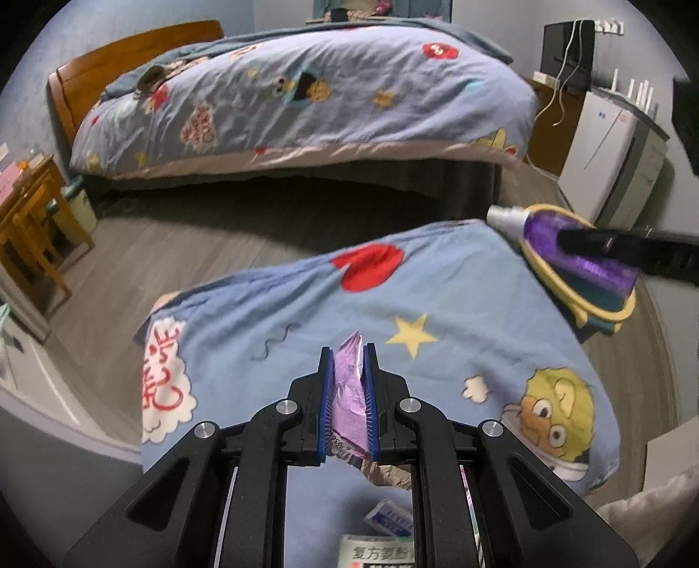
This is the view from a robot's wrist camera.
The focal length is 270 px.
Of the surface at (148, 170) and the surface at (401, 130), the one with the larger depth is the surface at (148, 170).
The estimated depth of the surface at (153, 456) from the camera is 0.18 meters.
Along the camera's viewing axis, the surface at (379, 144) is 0.46 meters out.
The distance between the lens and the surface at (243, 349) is 0.26 meters.
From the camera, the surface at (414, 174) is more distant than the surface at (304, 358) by 0.29 meters.
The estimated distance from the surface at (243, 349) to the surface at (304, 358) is 0.07 meters.
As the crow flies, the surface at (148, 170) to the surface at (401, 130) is 0.90 meters.
